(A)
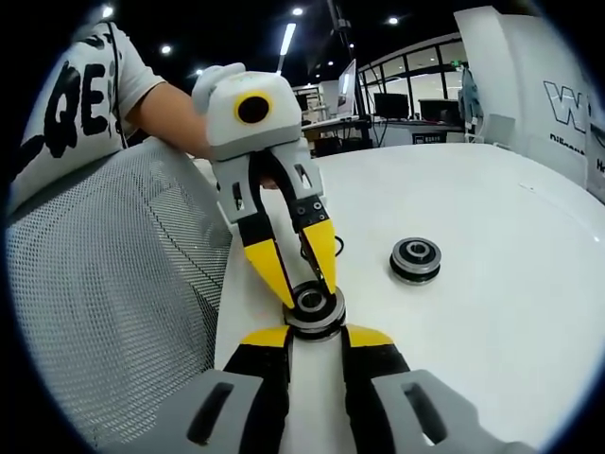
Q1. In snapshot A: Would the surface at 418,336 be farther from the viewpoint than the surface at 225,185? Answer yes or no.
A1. No

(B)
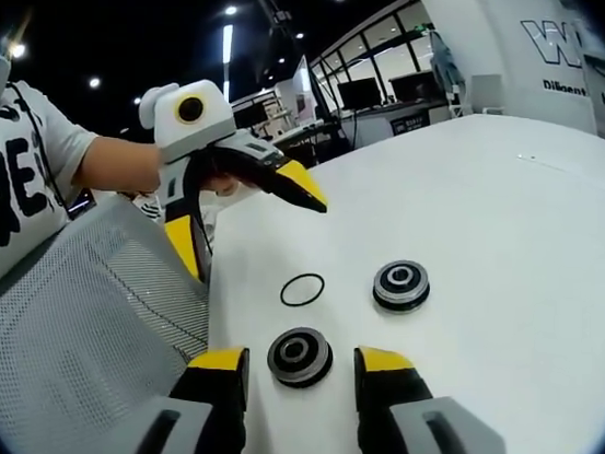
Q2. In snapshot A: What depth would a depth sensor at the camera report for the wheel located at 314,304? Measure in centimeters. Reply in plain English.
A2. Relative to the camera, the wheel located at 314,304 sits at a depth of 12.2cm.

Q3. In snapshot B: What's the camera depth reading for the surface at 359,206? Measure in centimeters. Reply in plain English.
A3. The camera is separated from the surface at 359,206 by 32.7cm.

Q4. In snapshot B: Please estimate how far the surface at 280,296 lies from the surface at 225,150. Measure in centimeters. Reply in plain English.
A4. The Euclidean distance from the surface at 280,296 to the surface at 225,150 measures 14.6cm.

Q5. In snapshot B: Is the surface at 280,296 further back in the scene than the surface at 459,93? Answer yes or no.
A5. No

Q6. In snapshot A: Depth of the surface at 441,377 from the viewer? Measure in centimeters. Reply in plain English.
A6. Looking through the camera, the surface at 441,377 is about 7.2cm away.

